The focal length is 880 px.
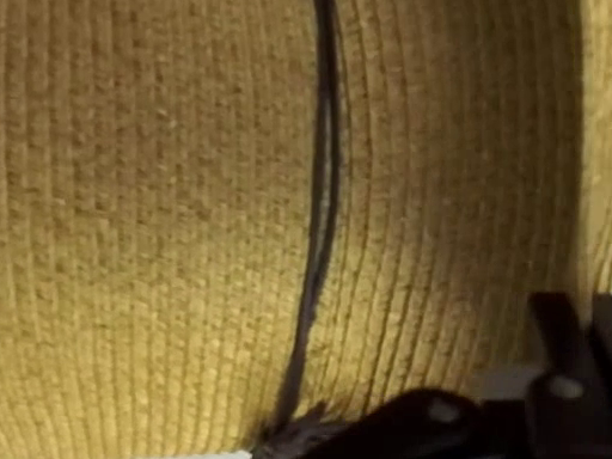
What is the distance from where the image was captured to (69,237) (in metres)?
0.179

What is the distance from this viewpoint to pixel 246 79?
0.181 meters

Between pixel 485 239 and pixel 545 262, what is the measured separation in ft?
0.043

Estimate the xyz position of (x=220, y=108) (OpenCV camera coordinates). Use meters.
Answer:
(-0.017, -0.024, 0.180)

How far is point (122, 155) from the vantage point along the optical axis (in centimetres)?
17.9

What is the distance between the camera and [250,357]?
18.5 centimetres

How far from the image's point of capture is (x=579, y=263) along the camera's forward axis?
0.530 ft

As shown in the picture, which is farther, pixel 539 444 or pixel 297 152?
pixel 297 152

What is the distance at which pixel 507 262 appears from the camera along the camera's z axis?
17.3 centimetres

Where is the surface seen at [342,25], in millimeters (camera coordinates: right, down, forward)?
(8, -42, 182)

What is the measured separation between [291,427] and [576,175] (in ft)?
0.267

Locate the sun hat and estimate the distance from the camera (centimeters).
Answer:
(105, 157), 17.9 centimeters

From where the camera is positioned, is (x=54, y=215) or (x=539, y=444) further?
(x=54, y=215)

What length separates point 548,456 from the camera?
0.101 metres

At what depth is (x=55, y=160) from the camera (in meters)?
0.179

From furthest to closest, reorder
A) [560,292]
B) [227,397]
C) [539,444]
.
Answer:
[227,397] > [560,292] > [539,444]

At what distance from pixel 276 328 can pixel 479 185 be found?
5.1 centimetres

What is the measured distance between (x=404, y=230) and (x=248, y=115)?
0.039m
